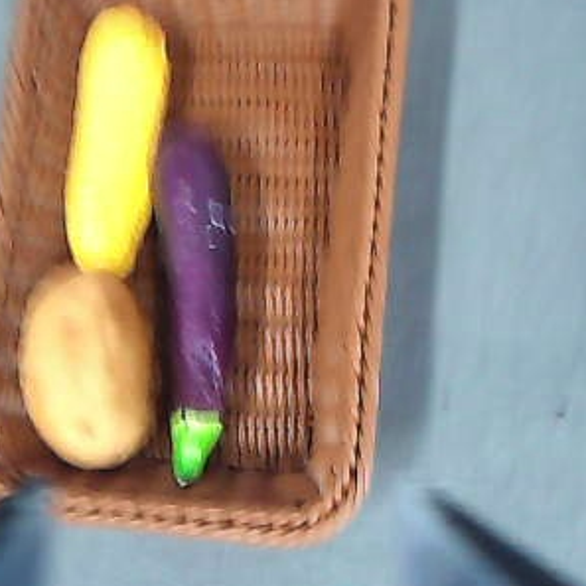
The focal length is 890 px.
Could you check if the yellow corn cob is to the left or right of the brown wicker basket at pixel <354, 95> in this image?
left
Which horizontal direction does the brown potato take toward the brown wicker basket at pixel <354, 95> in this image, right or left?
right
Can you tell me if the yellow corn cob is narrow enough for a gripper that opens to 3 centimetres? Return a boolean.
false
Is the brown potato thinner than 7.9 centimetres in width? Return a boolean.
true
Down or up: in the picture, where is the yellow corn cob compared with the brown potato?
up
